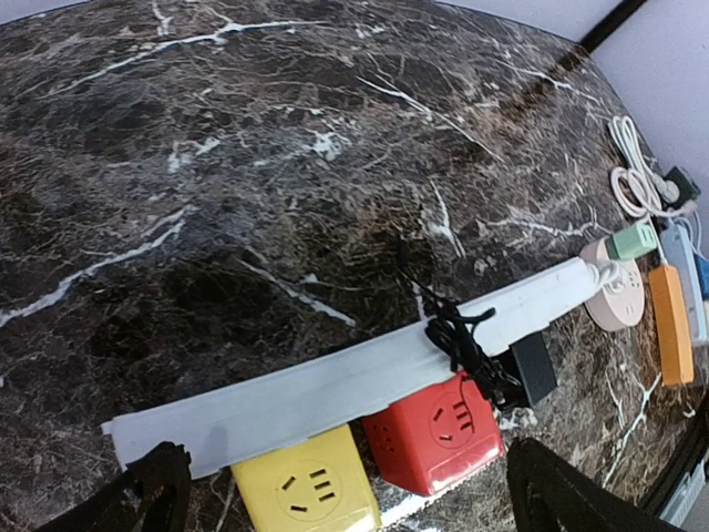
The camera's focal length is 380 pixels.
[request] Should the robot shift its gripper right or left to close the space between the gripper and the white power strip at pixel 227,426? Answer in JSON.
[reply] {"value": "left"}
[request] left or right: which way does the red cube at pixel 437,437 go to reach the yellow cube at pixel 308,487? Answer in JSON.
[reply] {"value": "left"}
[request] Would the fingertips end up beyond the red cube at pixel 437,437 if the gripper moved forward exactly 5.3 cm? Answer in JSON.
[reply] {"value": false}
